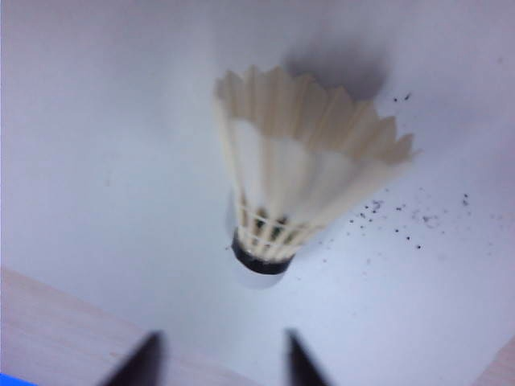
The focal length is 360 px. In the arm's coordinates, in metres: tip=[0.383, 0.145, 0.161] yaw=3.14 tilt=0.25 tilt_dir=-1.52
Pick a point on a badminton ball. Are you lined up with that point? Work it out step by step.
Badminton ball: at (290, 154)
Going straight down, the gripper lands at: (243, 251)
Error right in the picture ≈ 0.016 m
Error up in the picture ≈ 0.043 m
Picture right, in the arm's axes = (cos(yaw), sin(yaw)) = (cos(3.14), sin(3.14)) = (-1.000, 0.002)
Picture up, in the arm's axes = (-sin(yaw), cos(yaw)) = (-0.002, -1.000)
Move = error right * picture right + error up * picture up = 0.016 * (-1.000, 0.002) + 0.043 * (-0.002, -1.000) = (-0.016, -0.043) m
New position = tip + move = (0.383, 0.145) + (-0.016, -0.043) = (0.367, 0.102) m
Distance to move = sqrt((-0.016)^2 + (-0.043)^2) = 0.046 m
Lined up (within 0.02 m)? 0.046 >= 0.02, so no
